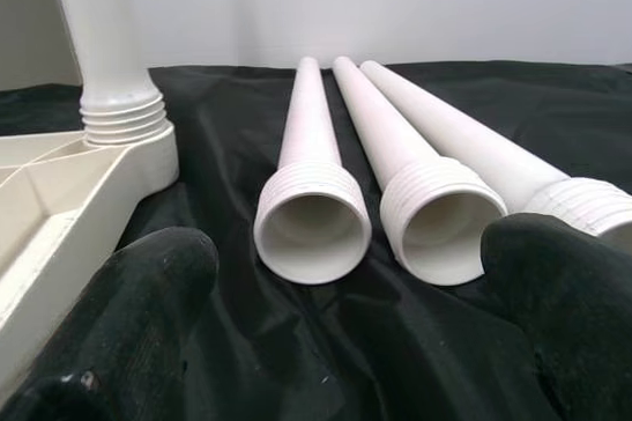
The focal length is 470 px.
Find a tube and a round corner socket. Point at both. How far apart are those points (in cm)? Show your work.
Tube: at (441, 249), depth: about 22.8 cm
Round corner socket: at (446, 191), depth: about 19.4 cm
Offset in the image plane: about 2.9 cm
Depth offset = 22.8 - 19.4 = 3.4 cm
Distance = sqrt(offset in the image plane^2 + depth offset^2) = sqrt(2.9^2 + 3.4^2) = 4.5 cm
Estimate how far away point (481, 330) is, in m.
0.184
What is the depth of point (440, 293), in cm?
20.3
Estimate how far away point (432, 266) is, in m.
0.218
